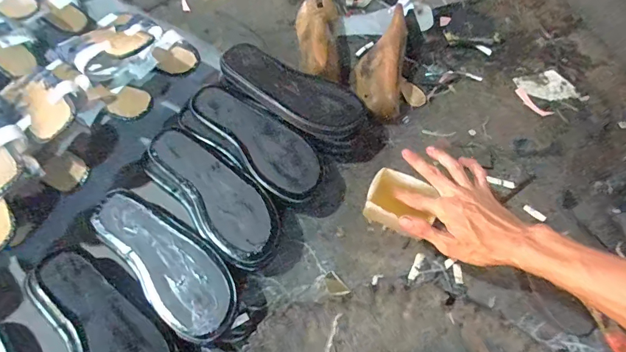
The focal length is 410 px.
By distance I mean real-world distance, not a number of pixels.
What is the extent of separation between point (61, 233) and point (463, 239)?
21.13 inches

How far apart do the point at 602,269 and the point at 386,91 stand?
387 mm

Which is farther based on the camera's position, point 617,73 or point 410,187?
point 617,73

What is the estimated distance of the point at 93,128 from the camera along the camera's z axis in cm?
60.5

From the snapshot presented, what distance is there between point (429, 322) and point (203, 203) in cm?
34.4

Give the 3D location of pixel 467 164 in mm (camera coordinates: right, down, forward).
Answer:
(209, -16, 549)

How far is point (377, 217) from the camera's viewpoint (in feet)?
1.921

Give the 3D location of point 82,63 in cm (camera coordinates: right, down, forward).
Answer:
(-33.6, -16.4, 59.5)

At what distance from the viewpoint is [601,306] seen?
1.309ft

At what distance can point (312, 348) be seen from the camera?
521 millimetres

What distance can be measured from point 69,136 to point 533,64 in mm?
797

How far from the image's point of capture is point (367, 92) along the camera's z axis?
0.683 m

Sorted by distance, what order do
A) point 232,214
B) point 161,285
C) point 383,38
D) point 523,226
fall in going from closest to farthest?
point 523,226 → point 161,285 → point 232,214 → point 383,38

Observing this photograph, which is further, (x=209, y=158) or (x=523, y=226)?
(x=209, y=158)

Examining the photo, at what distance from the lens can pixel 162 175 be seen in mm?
602

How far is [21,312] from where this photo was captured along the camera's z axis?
51.7 centimetres

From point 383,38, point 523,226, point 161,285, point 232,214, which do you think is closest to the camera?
point 523,226

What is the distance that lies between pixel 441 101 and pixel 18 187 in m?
0.657

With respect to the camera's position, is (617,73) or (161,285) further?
(617,73)

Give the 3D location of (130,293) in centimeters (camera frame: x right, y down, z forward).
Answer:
(-23.2, 14.9, 51.7)

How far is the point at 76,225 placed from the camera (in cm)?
57.4

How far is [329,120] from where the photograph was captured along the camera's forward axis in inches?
24.71

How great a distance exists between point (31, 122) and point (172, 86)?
0.714 ft
